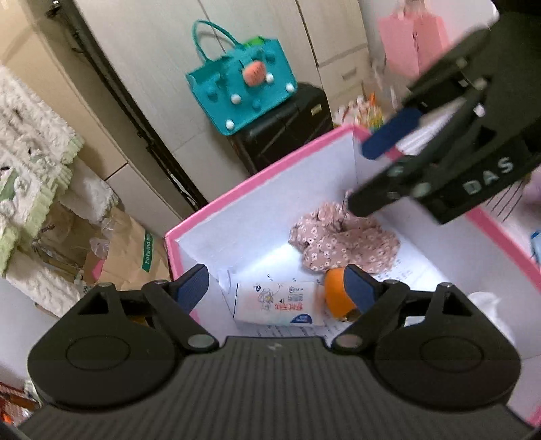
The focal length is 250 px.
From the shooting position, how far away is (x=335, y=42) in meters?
0.91

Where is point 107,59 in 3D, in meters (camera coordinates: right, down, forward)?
(-0.511, -0.462, 0.550)

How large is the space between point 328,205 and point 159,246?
2.920 ft

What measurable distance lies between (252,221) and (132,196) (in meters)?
0.95

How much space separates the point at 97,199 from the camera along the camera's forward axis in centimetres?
80.7

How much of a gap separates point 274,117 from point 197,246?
612 millimetres

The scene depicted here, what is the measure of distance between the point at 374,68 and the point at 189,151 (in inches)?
37.01

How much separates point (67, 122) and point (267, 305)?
3.109 feet

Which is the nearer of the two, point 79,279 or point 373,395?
point 373,395

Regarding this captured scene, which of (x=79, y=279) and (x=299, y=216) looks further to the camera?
(x=79, y=279)

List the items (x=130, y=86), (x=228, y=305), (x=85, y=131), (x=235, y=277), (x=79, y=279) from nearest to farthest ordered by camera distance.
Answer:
(x=228, y=305) < (x=235, y=277) < (x=130, y=86) < (x=85, y=131) < (x=79, y=279)

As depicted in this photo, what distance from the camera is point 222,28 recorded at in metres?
0.65

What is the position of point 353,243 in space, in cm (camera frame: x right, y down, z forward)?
(7.3, 3.2, 22.2)

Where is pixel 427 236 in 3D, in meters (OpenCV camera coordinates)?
(0.144, 0.026, 0.203)

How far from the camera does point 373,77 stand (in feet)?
3.42

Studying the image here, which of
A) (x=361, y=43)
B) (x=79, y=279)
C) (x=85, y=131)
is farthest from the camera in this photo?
(x=361, y=43)

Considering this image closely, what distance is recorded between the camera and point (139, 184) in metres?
0.97

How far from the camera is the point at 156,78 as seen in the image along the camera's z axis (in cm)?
67.4

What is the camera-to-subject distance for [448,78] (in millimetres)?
108

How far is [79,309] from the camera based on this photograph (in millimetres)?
63

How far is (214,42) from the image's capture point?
27.49 inches

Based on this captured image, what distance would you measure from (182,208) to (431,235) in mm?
1175

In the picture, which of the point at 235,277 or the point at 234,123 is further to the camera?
the point at 234,123
